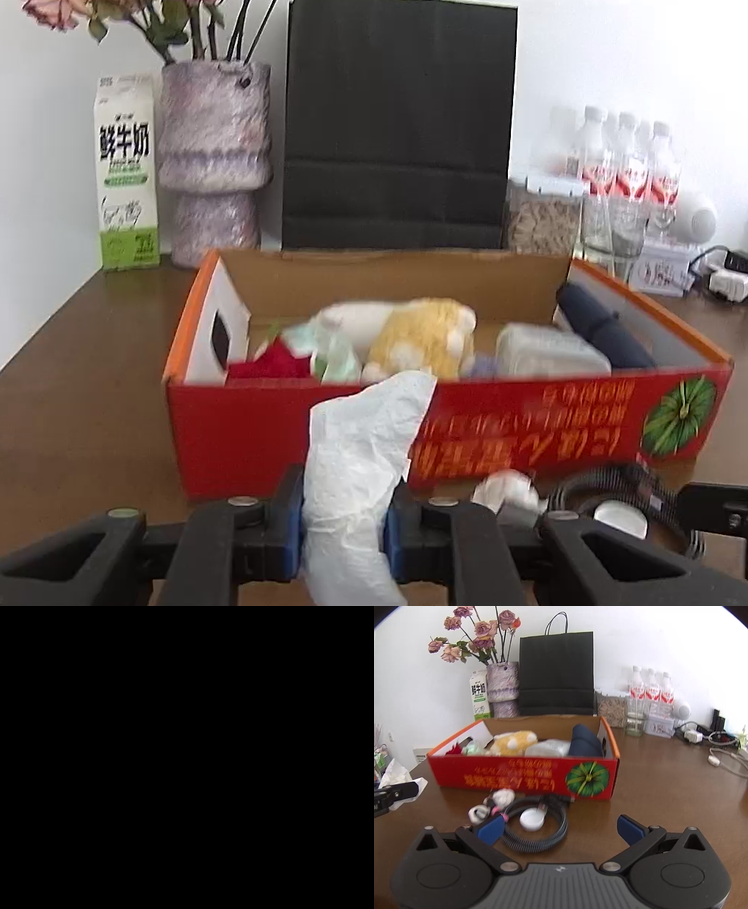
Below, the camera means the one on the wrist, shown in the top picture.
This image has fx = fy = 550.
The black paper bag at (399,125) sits 59.7cm from the camera.
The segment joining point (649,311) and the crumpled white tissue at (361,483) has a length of 34.8cm.
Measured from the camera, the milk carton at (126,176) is 58.7cm away.
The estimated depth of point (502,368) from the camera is 34.6cm.
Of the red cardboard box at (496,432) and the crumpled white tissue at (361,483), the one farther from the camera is the red cardboard box.
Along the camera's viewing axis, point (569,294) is 39.7cm out.
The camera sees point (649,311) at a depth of 38.8cm.
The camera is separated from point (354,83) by 57.9cm.
